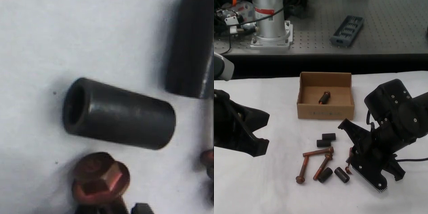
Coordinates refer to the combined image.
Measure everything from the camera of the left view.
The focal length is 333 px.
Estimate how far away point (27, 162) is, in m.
0.107
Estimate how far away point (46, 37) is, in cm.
9.9
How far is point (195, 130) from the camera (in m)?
0.136
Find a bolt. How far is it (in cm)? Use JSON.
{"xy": [100, 177], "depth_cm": 10.6}
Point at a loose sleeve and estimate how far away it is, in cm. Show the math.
Position in the image: (119, 112)
Opposite edges: (63, 102), (174, 130)
Span in pixels = √((174 − 63)² + (130 − 102)²) = 114 px
Physical span ≈ 3.8 cm
Distance from the camera = focal length × physical span / span in pixels = 333 × 3.8 / 114 = 11.1 cm
